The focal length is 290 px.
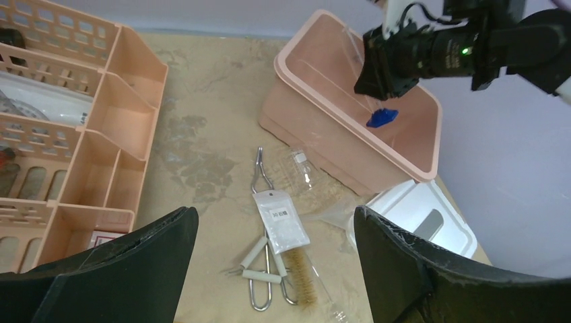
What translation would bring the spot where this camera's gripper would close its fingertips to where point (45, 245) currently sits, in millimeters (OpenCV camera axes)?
(-196, 43, 90)

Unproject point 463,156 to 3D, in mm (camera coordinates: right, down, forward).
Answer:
(395, -18, 653)

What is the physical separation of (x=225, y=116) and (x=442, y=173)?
1.753ft

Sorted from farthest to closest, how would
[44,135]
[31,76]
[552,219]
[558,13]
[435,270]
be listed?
1. [552,219]
2. [31,76]
3. [44,135]
4. [558,13]
5. [435,270]

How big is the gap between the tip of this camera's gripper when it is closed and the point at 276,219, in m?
0.28

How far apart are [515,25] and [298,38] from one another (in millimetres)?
259

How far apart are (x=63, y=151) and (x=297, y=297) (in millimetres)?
338

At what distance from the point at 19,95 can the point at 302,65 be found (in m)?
0.43

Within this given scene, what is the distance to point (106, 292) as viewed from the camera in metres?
0.07

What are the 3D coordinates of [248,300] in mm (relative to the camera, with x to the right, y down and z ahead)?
(-54, 175, 370)

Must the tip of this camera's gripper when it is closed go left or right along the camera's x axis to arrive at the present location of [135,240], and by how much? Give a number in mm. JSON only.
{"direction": "left", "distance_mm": 43}

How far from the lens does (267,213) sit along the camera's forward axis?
420 mm

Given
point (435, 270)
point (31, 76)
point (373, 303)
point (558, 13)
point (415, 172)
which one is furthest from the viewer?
point (415, 172)

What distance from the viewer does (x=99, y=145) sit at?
0.31 metres

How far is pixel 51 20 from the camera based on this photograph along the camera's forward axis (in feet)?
1.16

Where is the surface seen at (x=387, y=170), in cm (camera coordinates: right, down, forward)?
(14.8, 1.0, 43.9)

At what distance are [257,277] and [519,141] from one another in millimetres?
560

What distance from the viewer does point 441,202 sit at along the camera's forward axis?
618 millimetres

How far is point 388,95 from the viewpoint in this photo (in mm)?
416

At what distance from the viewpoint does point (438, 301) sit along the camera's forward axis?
0.217ft

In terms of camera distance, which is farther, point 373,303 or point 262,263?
point 262,263

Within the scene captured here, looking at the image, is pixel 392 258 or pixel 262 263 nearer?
pixel 392 258

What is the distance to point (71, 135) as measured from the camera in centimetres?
29.6

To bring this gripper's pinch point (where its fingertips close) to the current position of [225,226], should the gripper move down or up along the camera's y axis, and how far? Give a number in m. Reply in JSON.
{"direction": "down", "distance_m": 0.061}

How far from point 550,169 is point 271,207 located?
0.53 m

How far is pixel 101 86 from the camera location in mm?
317

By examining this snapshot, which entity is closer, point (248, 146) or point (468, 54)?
point (468, 54)
